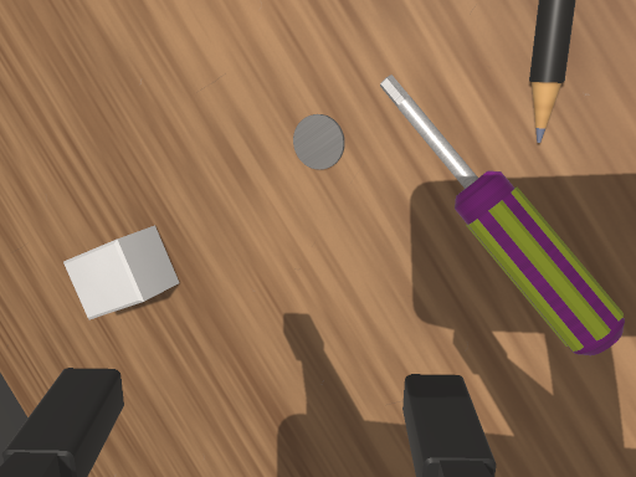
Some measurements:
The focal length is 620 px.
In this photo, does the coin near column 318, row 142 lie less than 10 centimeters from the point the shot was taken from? No.
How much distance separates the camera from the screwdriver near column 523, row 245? 19.6 centimeters.
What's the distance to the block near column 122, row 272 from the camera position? 26.3 centimeters.
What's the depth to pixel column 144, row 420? 32.0 centimeters.
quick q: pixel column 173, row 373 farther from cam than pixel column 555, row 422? Yes.
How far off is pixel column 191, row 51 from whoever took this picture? 25.3 centimeters.
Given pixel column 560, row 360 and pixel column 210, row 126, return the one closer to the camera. Pixel column 560, row 360.
